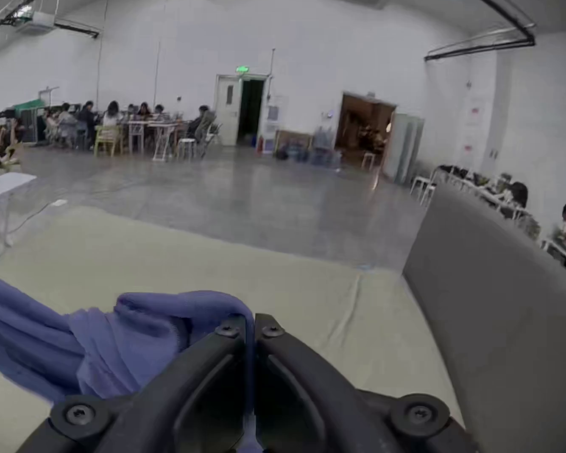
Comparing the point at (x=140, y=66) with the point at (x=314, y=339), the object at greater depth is the point at (x=140, y=66).
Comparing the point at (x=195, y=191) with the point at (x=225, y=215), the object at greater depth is the point at (x=195, y=191).
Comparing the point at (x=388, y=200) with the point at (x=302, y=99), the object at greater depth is the point at (x=302, y=99).
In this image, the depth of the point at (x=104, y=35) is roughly 4.74 m.
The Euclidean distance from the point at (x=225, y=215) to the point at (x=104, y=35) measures 8.31 m.
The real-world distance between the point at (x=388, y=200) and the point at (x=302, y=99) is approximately 3.63 m.
